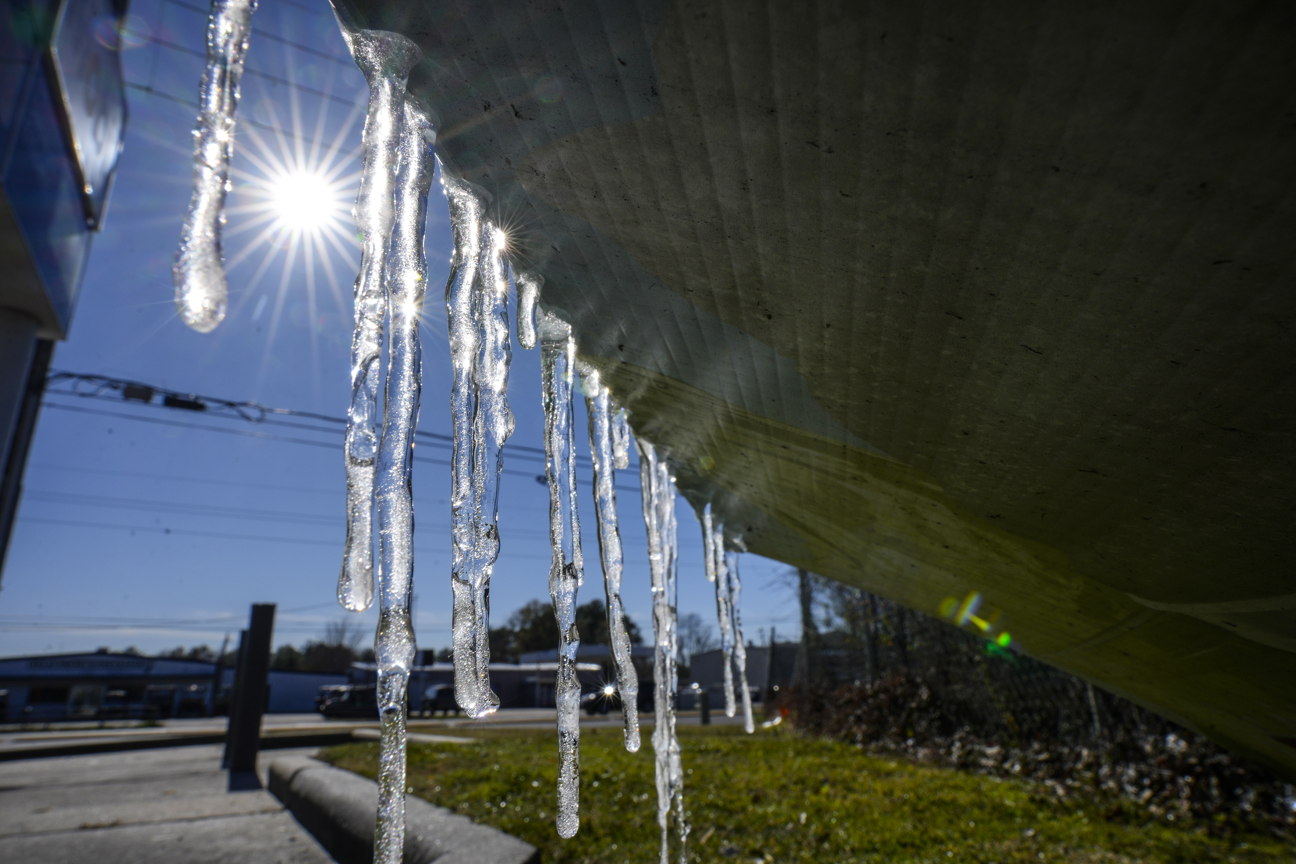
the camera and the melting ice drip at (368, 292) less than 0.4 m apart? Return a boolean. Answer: true
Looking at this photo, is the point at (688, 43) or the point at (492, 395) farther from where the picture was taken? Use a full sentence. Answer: Comparing the point at (492, 395) and the point at (688, 43), the more distant object is the point at (492, 395).
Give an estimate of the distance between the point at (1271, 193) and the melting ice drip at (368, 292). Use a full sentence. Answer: The direct distance between the point at (1271, 193) and the melting ice drip at (368, 292) works out to 0.326 m.
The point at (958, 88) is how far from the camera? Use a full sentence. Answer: The distance between the lens and the point at (958, 88) is 0.249 m.
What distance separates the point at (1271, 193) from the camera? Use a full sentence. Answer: From where the picture was taken, the point at (1271, 193) is about 0.246 m away.
